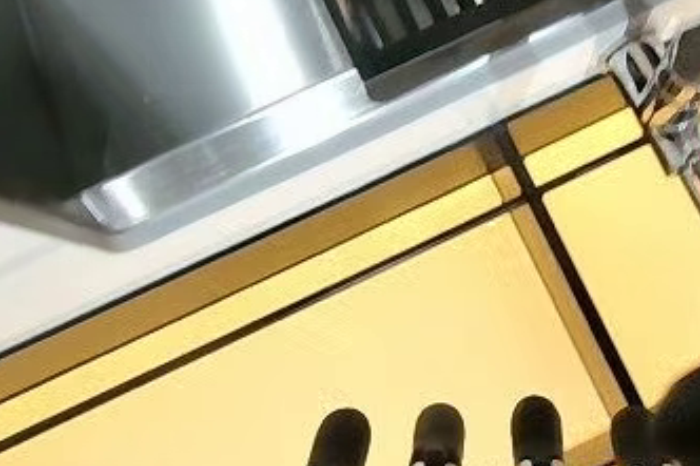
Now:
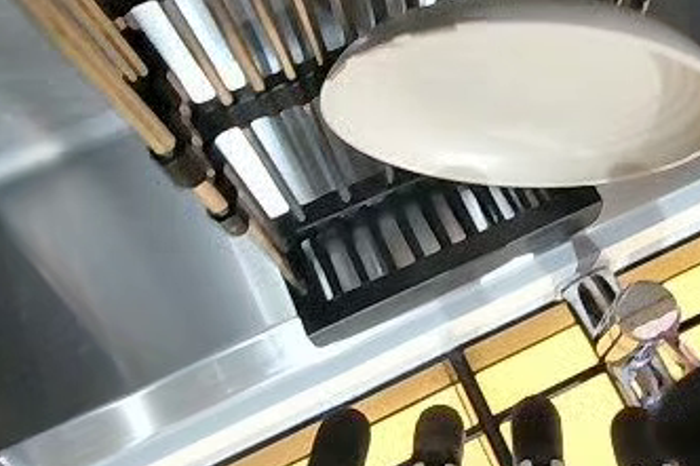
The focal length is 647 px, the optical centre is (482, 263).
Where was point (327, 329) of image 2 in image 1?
[380, 78]
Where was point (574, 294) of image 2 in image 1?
[621, 61]
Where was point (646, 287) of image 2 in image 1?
[694, 48]
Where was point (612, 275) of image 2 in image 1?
[659, 44]
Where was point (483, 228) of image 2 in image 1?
out of view
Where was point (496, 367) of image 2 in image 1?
[539, 139]
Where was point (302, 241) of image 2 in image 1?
out of view
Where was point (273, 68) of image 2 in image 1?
out of view
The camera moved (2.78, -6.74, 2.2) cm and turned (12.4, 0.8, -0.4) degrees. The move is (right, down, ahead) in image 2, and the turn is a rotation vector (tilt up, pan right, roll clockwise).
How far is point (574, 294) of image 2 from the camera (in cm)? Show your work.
In image 1: (621, 61)
Lens distortion: small
Without the rotation = (621, 61) rotated by (-12.4, -0.8, 0.4) degrees = (607, 208)
Shift in y = 208 - 294 = -86 px
Pixels from centre = 208 - 263 = -55 px
Depth = (focal length * move down - pixels from centre * move ahead) / shift = (647 * (-6.74) - (-55) * 2.2) / (-86) = (-4360.78 - (-121)) / (-86) = -4239.78 / (-86) = 49.3 cm
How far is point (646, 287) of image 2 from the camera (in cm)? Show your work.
In image 1: (694, 48)
Lens distortion: small
Without the rotation = (694, 48) rotated by (-12.4, -0.8, 0.4) degrees = (676, 197)
Shift in y = 197 - 287 = -90 px
Pixels from centre = 197 - 263 = -66 px
Depth = (focal length * move down - pixels from centre * move ahead) / shift = (647 * (-6.74) - (-66) * 2.2) / (-90) = (-4360.78 - (-145.2)) / (-90) = -4215.58 / (-90) = 46.8 cm
